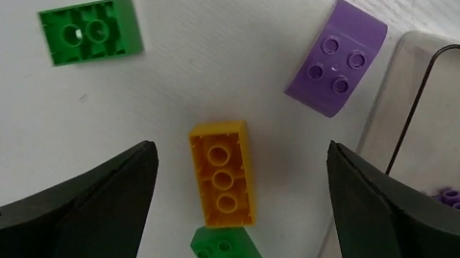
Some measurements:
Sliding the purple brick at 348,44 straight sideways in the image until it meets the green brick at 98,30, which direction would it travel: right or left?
left
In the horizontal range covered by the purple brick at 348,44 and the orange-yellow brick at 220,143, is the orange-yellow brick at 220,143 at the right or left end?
left
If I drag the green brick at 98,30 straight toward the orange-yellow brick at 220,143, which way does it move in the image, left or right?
right
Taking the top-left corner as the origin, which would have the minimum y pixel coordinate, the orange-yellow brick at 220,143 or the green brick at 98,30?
the green brick
